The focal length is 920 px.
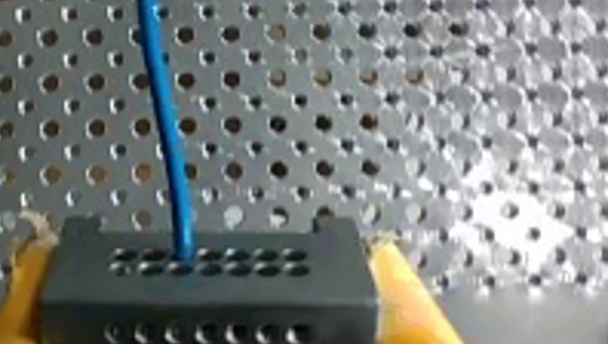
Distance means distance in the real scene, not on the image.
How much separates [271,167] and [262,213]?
21 millimetres

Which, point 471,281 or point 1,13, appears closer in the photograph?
point 1,13

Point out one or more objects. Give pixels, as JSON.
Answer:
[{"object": "blue cable", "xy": [152, 13]}, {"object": "connector", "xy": [210, 265]}]

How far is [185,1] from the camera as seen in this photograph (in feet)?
1.310

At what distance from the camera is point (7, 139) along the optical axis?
0.390m

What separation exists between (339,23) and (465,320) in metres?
0.141

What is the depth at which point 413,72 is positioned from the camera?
16.35 inches

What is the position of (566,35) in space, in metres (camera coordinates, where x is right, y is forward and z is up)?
(0.114, 0.421, 0.060)

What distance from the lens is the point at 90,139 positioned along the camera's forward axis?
39.5cm

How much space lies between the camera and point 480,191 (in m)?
0.418

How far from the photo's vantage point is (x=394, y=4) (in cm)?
41.3

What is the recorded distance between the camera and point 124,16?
396mm

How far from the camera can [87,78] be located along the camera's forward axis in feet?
1.296

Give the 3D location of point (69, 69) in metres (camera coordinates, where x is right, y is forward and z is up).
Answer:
(-0.102, 0.393, 0.045)

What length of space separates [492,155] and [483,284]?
0.186ft

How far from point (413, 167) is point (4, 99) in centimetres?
18.2

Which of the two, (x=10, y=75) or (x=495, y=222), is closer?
(x=10, y=75)
